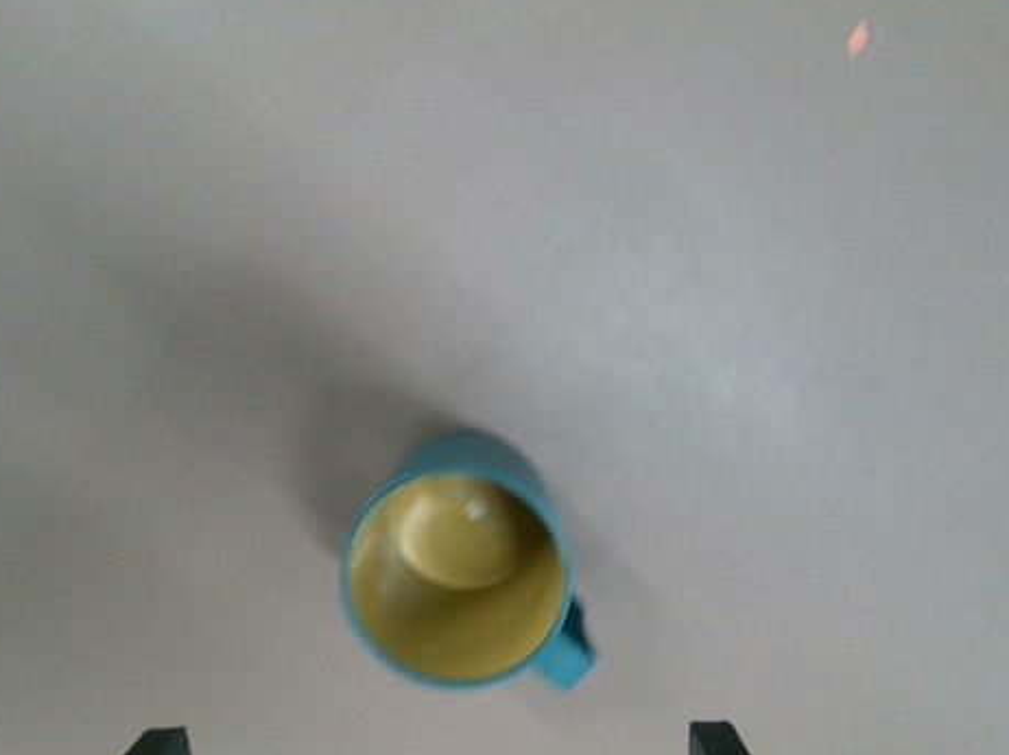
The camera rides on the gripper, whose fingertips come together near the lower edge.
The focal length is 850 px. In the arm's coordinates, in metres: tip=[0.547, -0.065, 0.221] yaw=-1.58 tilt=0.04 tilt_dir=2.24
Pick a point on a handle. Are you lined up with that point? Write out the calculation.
Handle: at (566, 657)
Going straight down, the gripper lands at: (480, 505)
Offset right in the image: about 0.032 m
Offset up in the image: about -0.042 m
Image right, in the arm's axes = (cos(yaw), sin(yaw)) = (cos(-1.58), sin(-1.58)) = (-0.009, -1.000)
Image up, in the arm's axes = (-sin(yaw), cos(yaw)) = (1.000, -0.009)
Move = offset right * image right + offset up * image up = 0.032 * (-0.009, -1.000) + (-0.042) * (1.000, -0.009) = (-0.042, -0.032) m
New position = tip + move = (0.547, -0.065) + (-0.042, -0.032) = (0.505, -0.097) m
Length of the move = sqrt((-0.042)^2 + (-0.032)^2) = 0.053 m
Lined up (within 0.02 m)? 0.053 >= 0.02, so no
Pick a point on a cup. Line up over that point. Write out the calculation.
Cup: at (455, 559)
Going straight down, the gripper lands at: (480, 505)
Offset right in the image: about -0.011 m
Offset up in the image: about -0.023 m
Image right, in the arm's axes = (cos(yaw), sin(yaw)) = (cos(-1.58), sin(-1.58)) = (-0.009, -1.000)
Image up, in the arm's axes = (-sin(yaw), cos(yaw)) = (1.000, -0.009)
Move = offset right * image right + offset up * image up = -0.011 * (-0.009, -1.000) + (-0.023) * (1.000, -0.009) = (-0.023, 0.011) m
New position = tip + move = (0.547, -0.065) + (-0.023, 0.011) = (0.524, -0.054) m
Length of the move = sqrt((-0.023)^2 + 0.011^2) = 0.025 m
Lined up already (within 0.02 m)? 0.025 >= 0.02, so no
